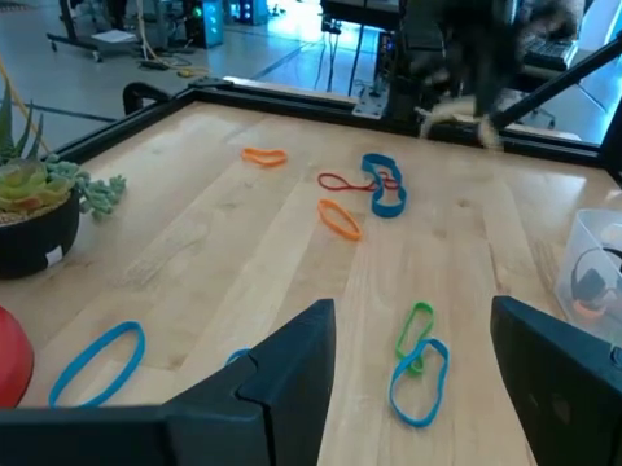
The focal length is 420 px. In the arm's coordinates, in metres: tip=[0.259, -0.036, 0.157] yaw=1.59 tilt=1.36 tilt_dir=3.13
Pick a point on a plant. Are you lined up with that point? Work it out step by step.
Plant: pixel (11, 187)
Spot straight below the gripper: below the picture
Error right in the picture ≈ -0.258 m
Error up in the picture ≈ 0.185 m
Picture right, in the arm's axes = (cos(yaw), sin(yaw)) = (cos(1.59), sin(1.59)) = (-0.019, 1.000)
Picture up, in the arm's axes = (-sin(yaw), cos(yaw)) = (-1.000, -0.019)
Move = error right · picture right + error up · picture up = -0.258 · (-0.019, 1.000) + 0.185 · (-1.000, -0.019) = (-0.180, -0.262) m
New position = tip + move = (0.259, -0.036) + (-0.180, -0.262) = (0.079, -0.298) m
Distance to move = √((-0.180)² + (-0.262)²) = 0.318 m
Lined up (within 0.02 m)? 0.318 ≥ 0.02, so no
